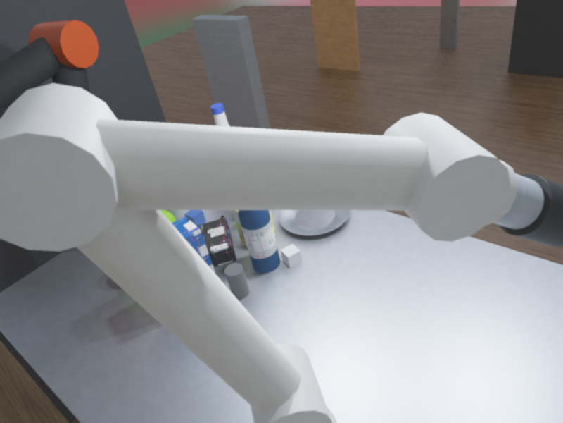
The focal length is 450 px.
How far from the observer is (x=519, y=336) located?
0.712m

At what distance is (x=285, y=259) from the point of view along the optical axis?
93.5cm

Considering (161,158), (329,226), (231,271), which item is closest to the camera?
(161,158)

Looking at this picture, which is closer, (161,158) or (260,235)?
(161,158)

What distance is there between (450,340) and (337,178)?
48.7cm

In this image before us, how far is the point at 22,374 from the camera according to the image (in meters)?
1.722

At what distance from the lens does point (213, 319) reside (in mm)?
415

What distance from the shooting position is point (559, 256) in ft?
5.697

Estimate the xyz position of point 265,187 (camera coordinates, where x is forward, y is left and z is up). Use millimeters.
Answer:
(351, 12, 18)

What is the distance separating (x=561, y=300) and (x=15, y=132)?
2.683 ft

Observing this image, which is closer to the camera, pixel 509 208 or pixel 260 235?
pixel 509 208

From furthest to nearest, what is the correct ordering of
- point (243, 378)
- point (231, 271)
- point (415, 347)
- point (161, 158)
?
point (231, 271), point (415, 347), point (243, 378), point (161, 158)

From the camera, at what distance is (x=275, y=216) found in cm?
108.4

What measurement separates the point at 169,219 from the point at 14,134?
31.16 inches

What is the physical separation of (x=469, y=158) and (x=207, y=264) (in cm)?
59.0

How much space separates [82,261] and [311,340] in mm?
612

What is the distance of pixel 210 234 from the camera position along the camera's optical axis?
39.22 inches

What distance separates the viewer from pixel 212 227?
101.6cm

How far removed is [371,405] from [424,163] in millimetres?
426

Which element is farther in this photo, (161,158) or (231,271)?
(231,271)

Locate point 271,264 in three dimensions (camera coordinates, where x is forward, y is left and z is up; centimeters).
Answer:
(92.0, 2.1, -10.9)

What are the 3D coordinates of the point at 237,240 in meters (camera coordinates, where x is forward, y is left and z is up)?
(1.034, 0.101, -0.066)

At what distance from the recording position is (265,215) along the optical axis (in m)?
0.858
